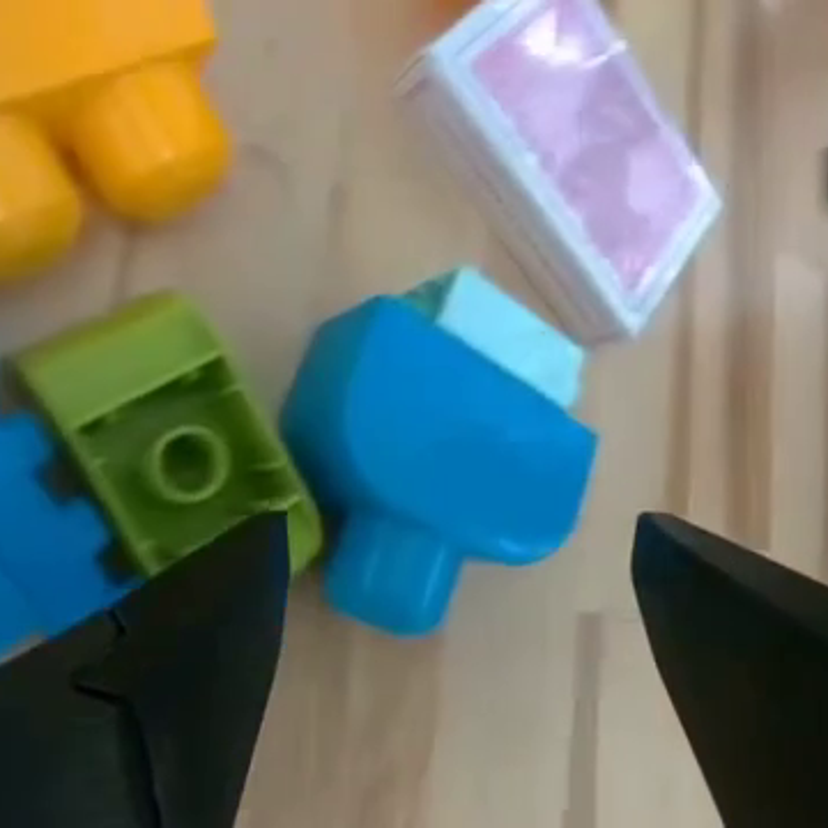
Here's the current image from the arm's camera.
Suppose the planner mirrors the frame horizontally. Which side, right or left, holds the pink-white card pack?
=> left
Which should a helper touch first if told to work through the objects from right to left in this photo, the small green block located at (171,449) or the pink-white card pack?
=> the pink-white card pack
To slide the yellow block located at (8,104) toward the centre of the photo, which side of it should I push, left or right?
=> left
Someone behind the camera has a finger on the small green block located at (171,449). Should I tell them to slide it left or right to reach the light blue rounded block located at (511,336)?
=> right
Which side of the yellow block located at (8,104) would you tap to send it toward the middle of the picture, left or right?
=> left
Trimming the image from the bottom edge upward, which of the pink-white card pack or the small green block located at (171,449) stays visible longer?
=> the pink-white card pack
